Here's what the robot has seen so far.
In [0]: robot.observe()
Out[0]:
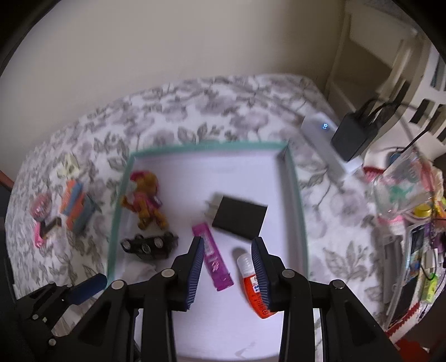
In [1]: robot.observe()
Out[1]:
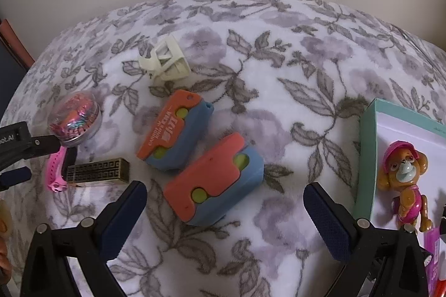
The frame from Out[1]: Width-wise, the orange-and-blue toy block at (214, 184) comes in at 4.0 cm.
